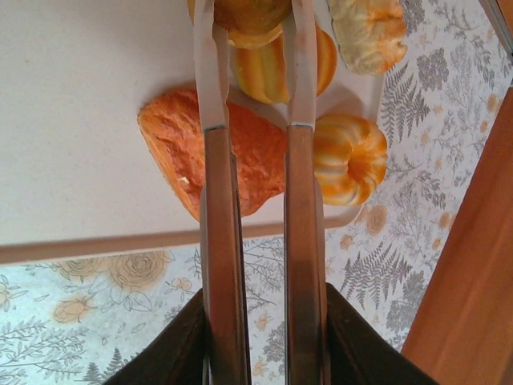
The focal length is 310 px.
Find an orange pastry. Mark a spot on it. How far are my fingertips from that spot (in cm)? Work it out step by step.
Where the fingertips would meet: pixel (264, 300), depth ≈ 9.6 cm
Orange pastry: pixel (349, 143), depth ≈ 27.3 cm
Ahead = object depth - fingertip depth = 27.3 - 9.6 = 17.7 cm
Right of the fingertips ≈ 7.9 cm
Down from the fingertips ≈ -7.7 cm
Distance = √(ahead² + right² + down²) = √(17.7² + 7.9² + (-7.7)²) = 20.9 cm
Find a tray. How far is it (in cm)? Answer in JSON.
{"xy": [84, 190], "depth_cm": 20.9}
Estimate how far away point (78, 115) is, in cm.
19.8
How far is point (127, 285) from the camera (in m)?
0.243
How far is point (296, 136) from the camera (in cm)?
8.5
